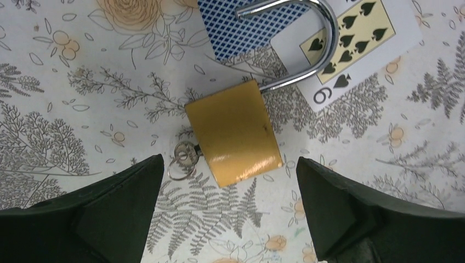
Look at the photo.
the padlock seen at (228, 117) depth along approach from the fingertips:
2.6 cm.
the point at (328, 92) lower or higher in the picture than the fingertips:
Higher.
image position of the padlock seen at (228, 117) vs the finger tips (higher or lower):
Higher.
